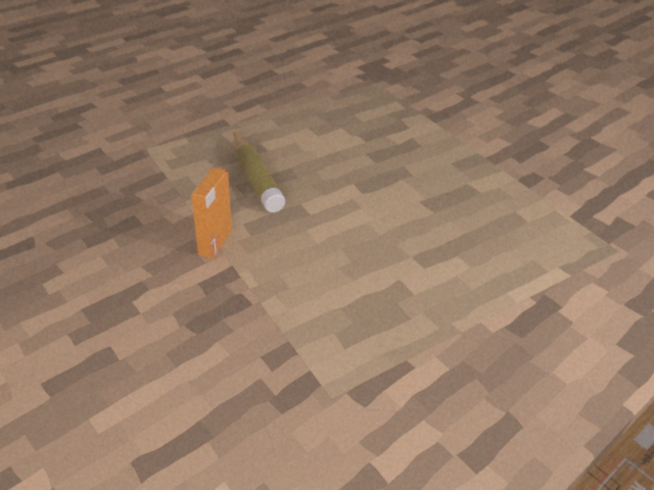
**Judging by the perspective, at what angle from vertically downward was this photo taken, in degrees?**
48

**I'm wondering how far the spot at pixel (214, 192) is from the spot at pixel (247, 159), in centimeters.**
10.9

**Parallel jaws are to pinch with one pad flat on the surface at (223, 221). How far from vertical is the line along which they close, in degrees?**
90

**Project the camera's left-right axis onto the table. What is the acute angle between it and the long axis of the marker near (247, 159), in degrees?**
67

